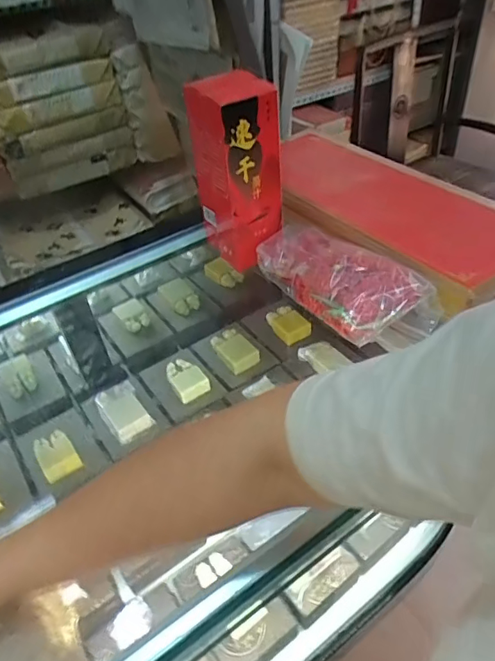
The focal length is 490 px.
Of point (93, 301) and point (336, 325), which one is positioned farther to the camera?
point (93, 301)

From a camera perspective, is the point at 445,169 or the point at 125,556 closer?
the point at 125,556

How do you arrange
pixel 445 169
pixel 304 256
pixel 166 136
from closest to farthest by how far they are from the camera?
1. pixel 304 256
2. pixel 166 136
3. pixel 445 169

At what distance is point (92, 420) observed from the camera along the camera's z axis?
2.626 ft

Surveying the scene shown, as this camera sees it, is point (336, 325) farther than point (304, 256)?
No

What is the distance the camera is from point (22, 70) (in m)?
1.004

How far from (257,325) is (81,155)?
63.7 centimetres

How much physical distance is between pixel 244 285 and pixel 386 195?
0.391 m

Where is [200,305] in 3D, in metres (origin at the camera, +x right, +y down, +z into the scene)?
(-0.094, -0.050, 0.964)

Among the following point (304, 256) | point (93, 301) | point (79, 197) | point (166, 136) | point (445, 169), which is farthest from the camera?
point (445, 169)

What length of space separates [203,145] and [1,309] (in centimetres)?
35.2

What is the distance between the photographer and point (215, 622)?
1.163ft

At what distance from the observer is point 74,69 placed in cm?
103.8

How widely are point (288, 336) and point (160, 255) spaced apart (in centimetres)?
26.9

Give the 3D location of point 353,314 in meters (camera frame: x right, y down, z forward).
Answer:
(0.113, -0.017, 0.516)

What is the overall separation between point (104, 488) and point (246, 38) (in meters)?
0.664

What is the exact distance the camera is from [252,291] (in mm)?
987

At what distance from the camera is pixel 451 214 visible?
64.3cm

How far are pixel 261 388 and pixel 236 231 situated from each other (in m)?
0.266

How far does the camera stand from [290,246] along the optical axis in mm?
601

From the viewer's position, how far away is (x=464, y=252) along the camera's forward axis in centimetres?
66.8

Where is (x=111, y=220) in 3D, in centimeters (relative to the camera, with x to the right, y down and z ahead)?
(-36.0, -29.1, 128.3)

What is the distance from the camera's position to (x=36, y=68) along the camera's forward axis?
3.331ft
